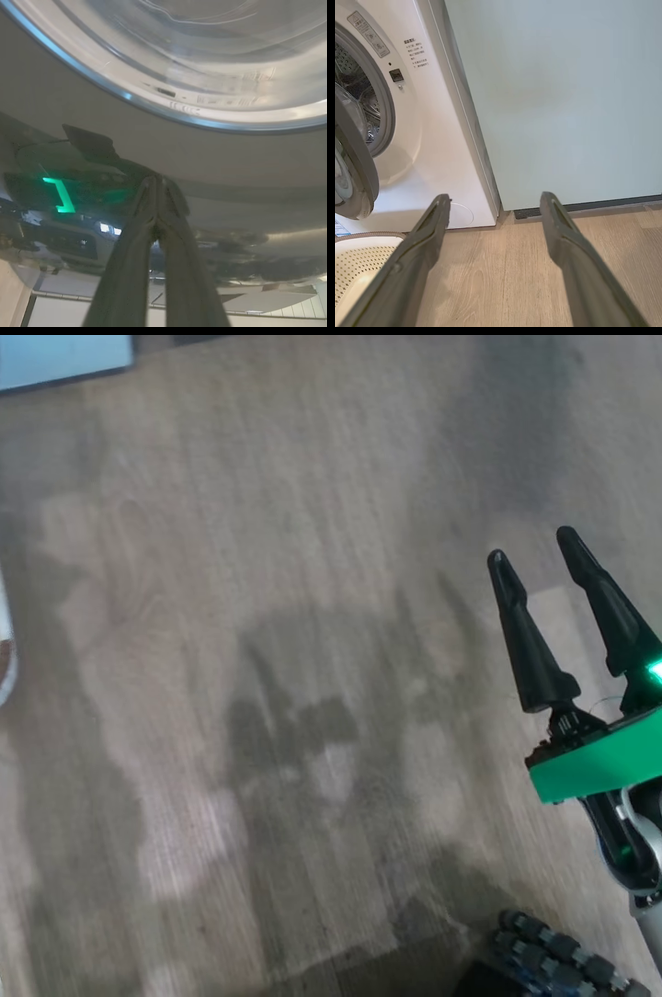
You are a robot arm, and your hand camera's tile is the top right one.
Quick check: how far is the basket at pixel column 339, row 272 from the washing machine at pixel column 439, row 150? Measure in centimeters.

48.1 cm

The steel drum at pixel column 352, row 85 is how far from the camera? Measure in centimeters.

47.8 cm

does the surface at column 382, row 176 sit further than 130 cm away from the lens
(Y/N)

N

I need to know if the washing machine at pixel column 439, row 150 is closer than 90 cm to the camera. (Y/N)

Y

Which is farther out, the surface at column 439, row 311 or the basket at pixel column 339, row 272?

The basket at pixel column 339, row 272

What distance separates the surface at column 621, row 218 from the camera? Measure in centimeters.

64.6 cm

